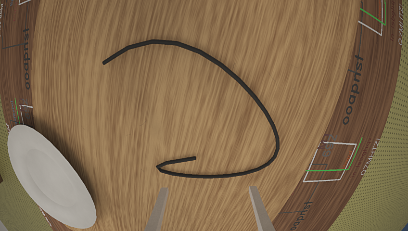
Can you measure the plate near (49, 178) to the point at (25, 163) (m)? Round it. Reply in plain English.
The distance separating the plate near (49, 178) and the point at (25, 163) is roughly 0.06 m.

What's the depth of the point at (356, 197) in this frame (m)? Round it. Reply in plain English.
From where the picture was taken, the point at (356, 197) is about 1.03 m away.

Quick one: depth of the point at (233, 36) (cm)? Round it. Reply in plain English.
The distance from the camera to the point at (233, 36) is 13 cm.

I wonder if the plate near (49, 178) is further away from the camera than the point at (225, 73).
yes

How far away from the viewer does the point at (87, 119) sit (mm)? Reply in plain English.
Seen from the camera, the point at (87, 119) lies at a depth of 161 mm.

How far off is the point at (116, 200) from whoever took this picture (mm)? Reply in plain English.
Relative to the camera, the point at (116, 200) sits at a depth of 197 mm.

